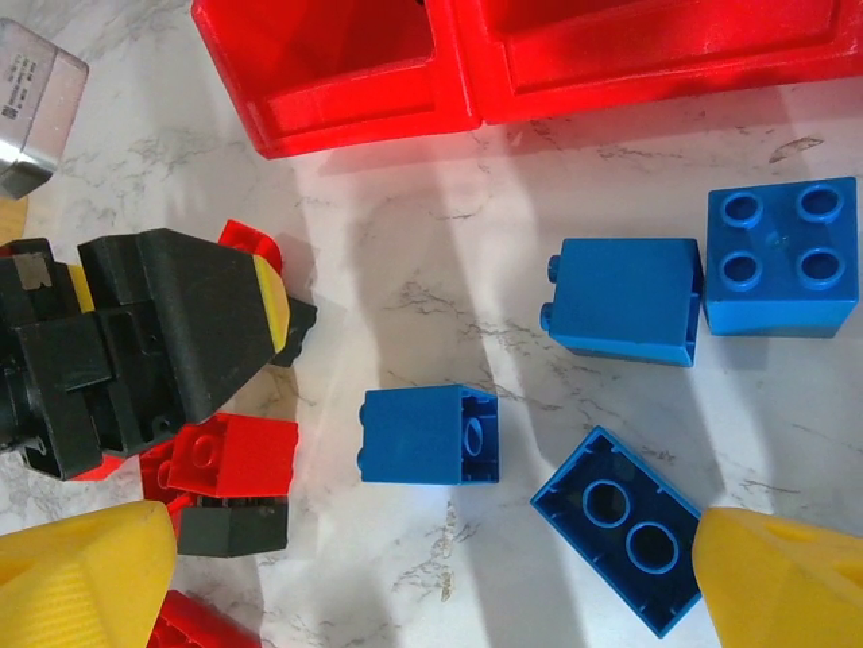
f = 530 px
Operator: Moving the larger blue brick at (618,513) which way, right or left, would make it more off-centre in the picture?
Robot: right
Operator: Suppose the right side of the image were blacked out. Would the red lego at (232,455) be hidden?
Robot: no
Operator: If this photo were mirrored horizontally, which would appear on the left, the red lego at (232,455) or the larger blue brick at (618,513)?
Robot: the larger blue brick
